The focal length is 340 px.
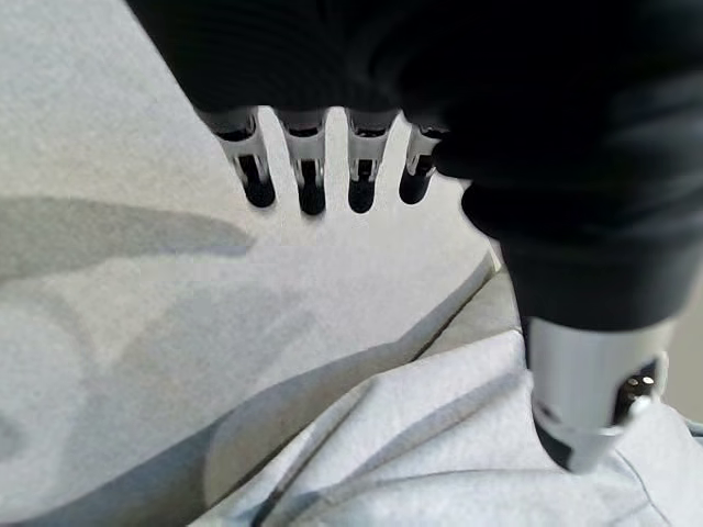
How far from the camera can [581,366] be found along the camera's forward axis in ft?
0.239

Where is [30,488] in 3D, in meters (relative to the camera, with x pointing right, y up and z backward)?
(-0.169, -0.106, -0.174)

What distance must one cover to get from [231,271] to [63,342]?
94 millimetres

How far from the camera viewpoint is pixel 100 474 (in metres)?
0.194

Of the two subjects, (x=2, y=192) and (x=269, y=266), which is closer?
(x=2, y=192)

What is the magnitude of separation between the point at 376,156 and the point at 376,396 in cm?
14.2

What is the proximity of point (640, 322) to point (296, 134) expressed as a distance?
4.54 inches

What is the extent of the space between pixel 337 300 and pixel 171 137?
6.12 inches

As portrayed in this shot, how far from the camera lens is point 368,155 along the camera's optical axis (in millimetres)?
142

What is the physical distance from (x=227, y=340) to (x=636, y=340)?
0.226 metres

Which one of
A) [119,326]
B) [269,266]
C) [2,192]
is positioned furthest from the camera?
[269,266]

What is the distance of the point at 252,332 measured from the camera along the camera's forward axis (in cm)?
24.7

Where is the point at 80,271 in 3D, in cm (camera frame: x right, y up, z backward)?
(-15.2, 0.6, -18.9)

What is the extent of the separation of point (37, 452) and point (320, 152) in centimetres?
21.1

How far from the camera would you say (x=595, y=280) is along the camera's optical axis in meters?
0.064

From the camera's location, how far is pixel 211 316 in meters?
0.231

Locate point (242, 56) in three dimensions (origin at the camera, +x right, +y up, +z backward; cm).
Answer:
(-2.3, 4.4, -6.7)

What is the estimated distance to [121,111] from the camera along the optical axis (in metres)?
0.182

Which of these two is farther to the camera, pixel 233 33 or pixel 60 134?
pixel 60 134

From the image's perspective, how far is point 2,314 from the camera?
0.167 m

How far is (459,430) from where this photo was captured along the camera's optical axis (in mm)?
190

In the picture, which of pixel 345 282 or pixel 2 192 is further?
pixel 345 282

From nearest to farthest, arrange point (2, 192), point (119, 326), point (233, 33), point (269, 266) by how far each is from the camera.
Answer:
point (233, 33) → point (2, 192) → point (119, 326) → point (269, 266)
